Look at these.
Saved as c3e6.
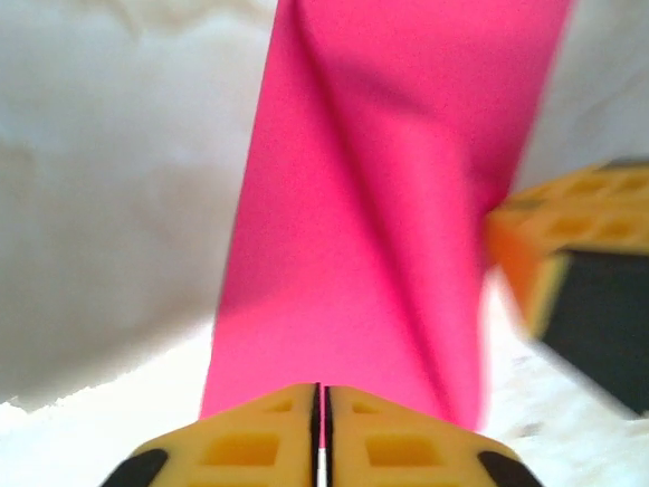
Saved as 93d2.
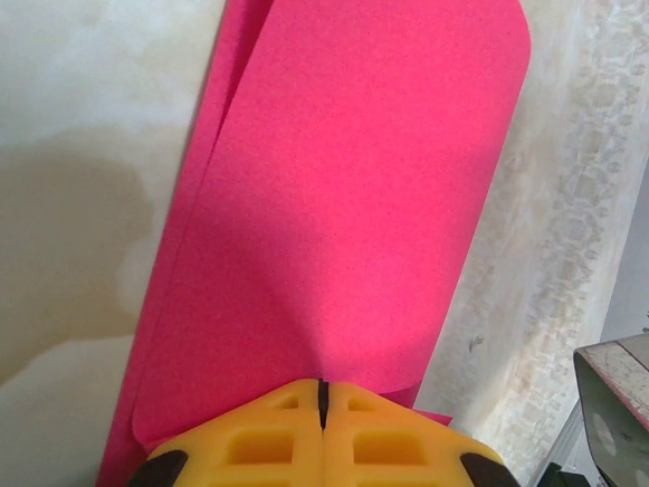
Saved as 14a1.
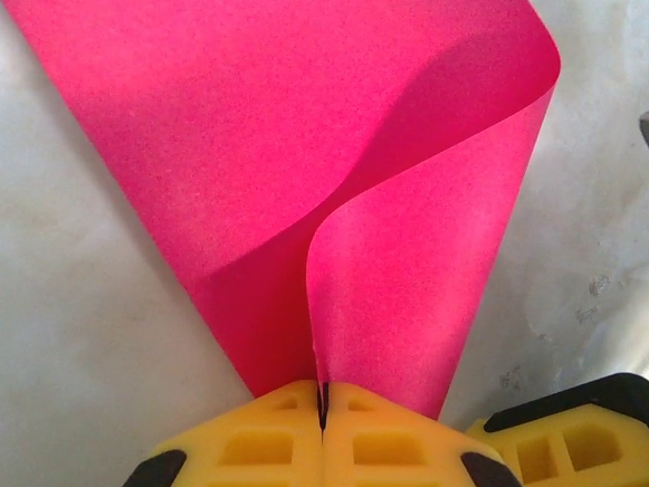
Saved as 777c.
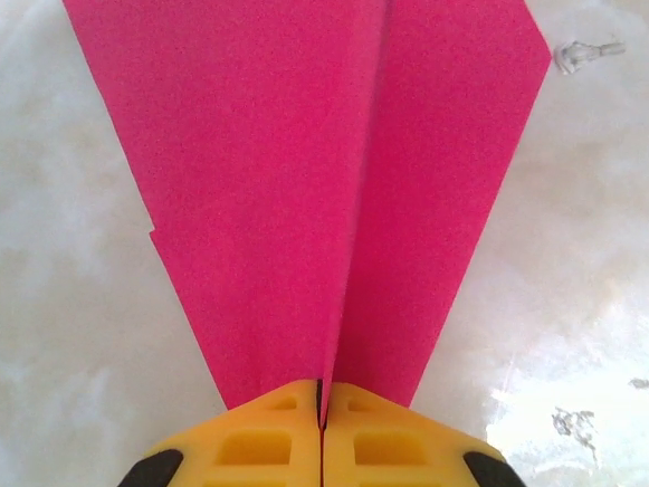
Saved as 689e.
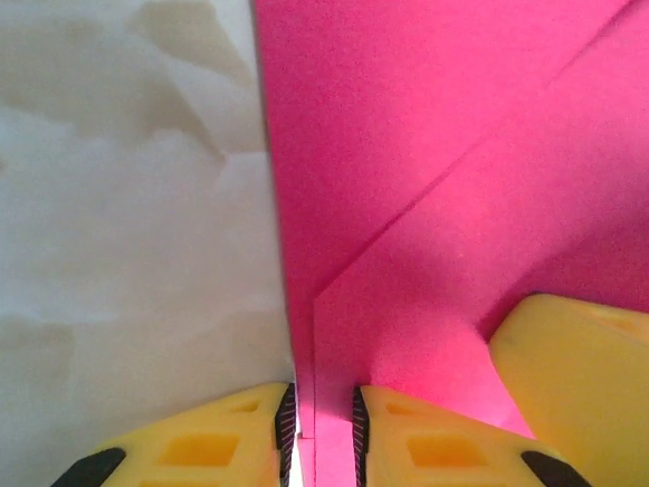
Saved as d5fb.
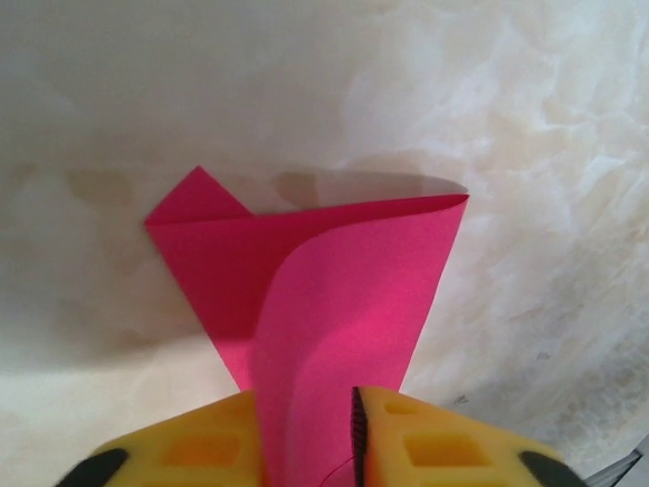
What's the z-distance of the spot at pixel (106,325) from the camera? 8.5 centimeters
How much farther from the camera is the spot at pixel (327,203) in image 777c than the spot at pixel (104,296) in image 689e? 3.1 centimeters
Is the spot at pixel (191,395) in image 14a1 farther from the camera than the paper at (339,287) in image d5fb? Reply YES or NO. NO
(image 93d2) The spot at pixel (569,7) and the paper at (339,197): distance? 14.5 centimeters
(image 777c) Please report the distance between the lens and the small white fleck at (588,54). 9.3 centimeters
